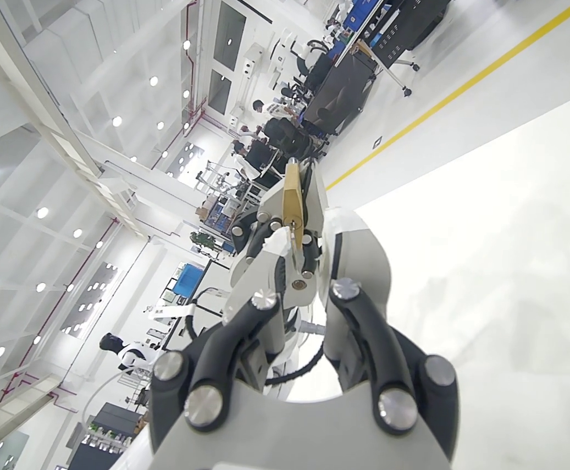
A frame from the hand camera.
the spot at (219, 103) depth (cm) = 620.1
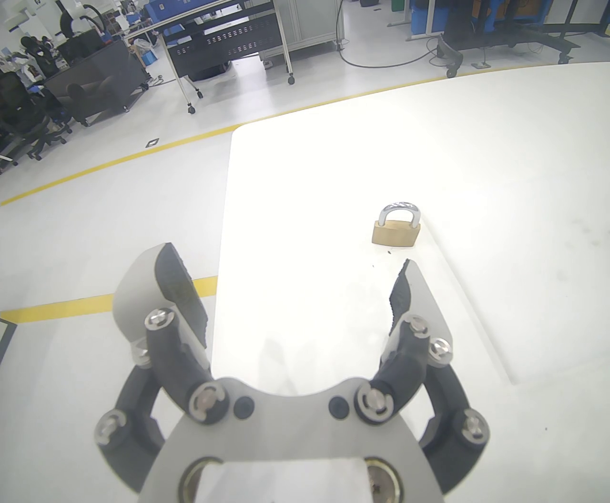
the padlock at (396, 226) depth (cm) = 23.7
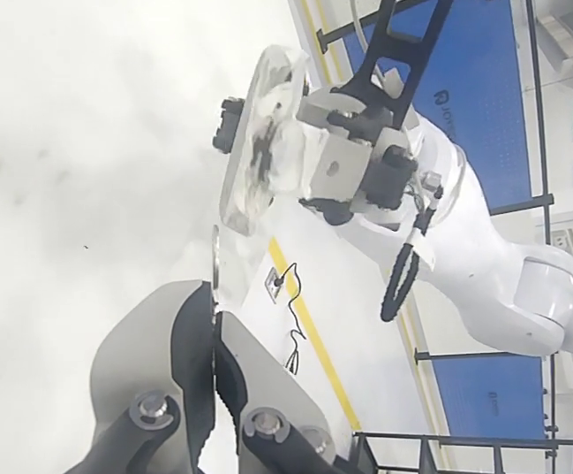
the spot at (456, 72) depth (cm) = 285.7
